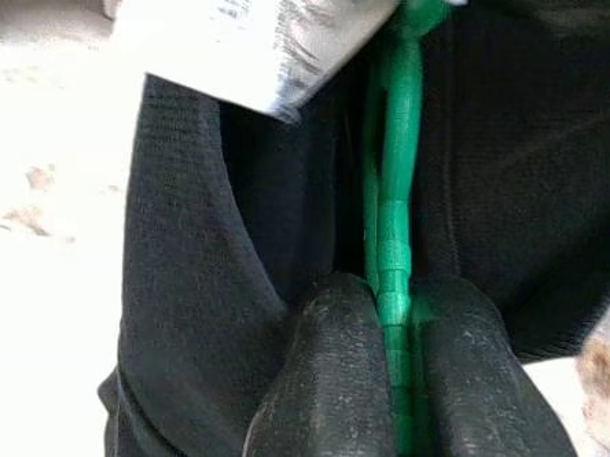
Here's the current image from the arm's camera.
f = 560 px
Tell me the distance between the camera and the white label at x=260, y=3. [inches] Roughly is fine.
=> The estimated depth of the white label at x=260, y=3 from the camera is 3 in.
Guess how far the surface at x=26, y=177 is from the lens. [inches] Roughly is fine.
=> From the viewpoint of this photo, the surface at x=26, y=177 is 41 in away.
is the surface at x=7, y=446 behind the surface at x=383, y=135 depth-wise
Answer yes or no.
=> Yes.
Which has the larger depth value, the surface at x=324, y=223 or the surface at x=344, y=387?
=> Looking at the surface at x=324, y=223 and the surface at x=344, y=387, the one further back is the surface at x=324, y=223.
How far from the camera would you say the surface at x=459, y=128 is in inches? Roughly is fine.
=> The surface at x=459, y=128 has a depth from the camera of 4 in.
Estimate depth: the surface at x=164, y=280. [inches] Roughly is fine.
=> Measured from the camera, the surface at x=164, y=280 is 4 in away.
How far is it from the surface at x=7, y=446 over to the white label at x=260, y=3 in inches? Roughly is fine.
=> The straight-line distance between the surface at x=7, y=446 and the white label at x=260, y=3 is 36 in.
